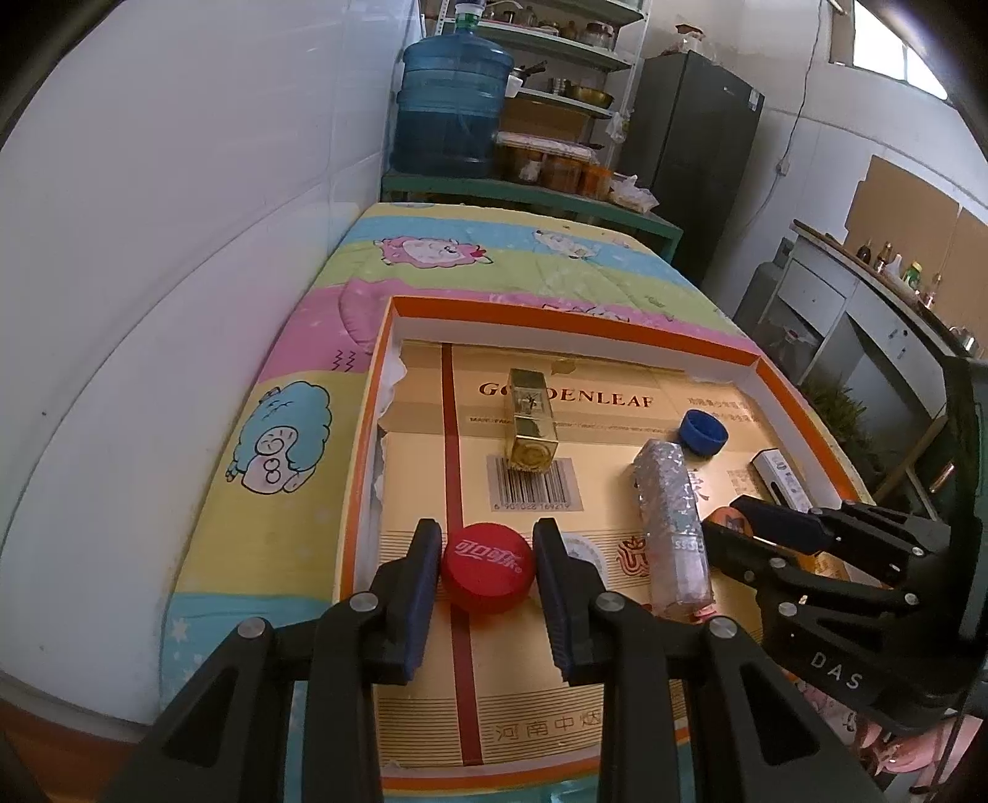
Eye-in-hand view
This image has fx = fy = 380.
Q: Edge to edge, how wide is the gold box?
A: 1.9 centimetres
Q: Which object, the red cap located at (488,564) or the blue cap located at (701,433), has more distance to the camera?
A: the blue cap
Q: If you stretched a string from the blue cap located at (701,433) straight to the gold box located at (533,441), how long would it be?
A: 10.8 centimetres
